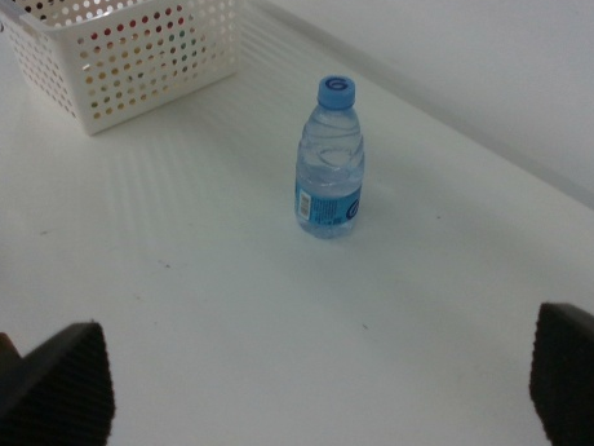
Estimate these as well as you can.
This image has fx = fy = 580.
Query: If the blue cap at (336, 88) and the bottle at (331, 146) were moved into a crowded drawer, which would need the larger clear patch, the blue cap at (336, 88) or the bottle at (331, 146)?
Result: the bottle
Query: Is it false that the blue cap at (336, 88) is bigger than the bottle at (331, 146) in real life?
Result: yes
